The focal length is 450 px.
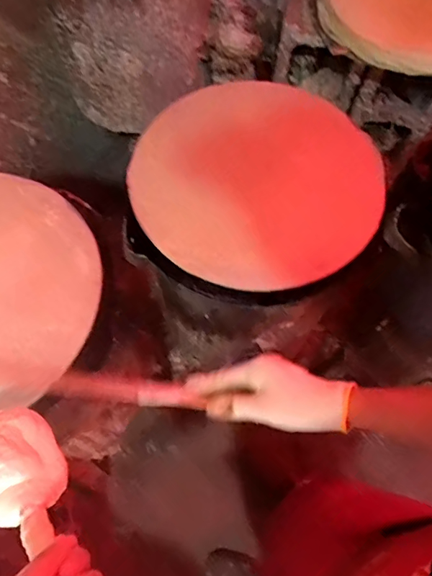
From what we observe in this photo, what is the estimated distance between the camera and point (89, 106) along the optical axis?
3.490 feet

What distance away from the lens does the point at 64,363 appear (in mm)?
526

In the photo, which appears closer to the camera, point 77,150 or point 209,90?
point 209,90

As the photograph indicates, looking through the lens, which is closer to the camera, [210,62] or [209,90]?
[209,90]

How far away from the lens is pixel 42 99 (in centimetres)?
122.2

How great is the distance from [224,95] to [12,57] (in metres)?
0.664

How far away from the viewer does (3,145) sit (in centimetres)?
120.8

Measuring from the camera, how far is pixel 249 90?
74.4cm

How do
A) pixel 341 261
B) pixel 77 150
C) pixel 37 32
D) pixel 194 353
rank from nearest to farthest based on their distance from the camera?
pixel 341 261 → pixel 194 353 → pixel 37 32 → pixel 77 150

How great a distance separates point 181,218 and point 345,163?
0.847 ft

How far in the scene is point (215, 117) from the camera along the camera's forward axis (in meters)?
0.715

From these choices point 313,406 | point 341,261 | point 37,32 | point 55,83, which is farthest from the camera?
point 55,83

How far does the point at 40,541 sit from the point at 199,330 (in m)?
0.497

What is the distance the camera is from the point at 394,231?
2.561 feet

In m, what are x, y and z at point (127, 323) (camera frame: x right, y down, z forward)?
(-0.185, 0.074, 0.925)

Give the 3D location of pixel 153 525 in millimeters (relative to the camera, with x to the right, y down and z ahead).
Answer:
(-172, 649, 1218)

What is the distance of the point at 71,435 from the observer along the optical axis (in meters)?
0.770

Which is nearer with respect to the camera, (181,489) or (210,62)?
(210,62)

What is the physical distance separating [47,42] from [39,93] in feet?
0.458

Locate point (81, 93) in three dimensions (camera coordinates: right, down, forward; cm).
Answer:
(-31.5, -45.7, 104.4)

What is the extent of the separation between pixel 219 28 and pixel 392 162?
584 mm

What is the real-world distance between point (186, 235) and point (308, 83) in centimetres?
65.1

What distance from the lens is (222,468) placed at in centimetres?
124.9
